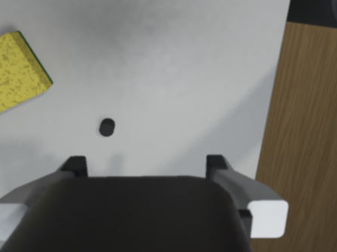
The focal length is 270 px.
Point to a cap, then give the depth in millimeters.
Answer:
(107,127), 359 millimeters

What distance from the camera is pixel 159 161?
411mm

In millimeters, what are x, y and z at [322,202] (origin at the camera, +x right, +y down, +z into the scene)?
(878, 440, 1563)

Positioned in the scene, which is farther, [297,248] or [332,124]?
[297,248]

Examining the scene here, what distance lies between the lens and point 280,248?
1691mm

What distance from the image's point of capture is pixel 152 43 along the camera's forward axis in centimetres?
33.7

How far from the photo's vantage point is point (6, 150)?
15.05 inches

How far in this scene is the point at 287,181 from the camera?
147.7 centimetres

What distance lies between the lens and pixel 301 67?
1.210 metres

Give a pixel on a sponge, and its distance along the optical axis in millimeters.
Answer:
[6,75], 309 millimeters

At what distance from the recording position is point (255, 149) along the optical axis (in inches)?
16.39

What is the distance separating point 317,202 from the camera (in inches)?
61.42

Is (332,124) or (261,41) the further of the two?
(332,124)

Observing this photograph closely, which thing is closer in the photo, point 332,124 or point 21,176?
point 21,176

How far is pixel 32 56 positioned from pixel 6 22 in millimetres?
47

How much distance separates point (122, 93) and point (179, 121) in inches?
3.48

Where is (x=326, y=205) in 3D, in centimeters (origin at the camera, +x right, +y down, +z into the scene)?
(90.5, 45.6, 157.3)

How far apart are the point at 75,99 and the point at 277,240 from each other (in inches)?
66.12

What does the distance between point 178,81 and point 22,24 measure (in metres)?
0.200
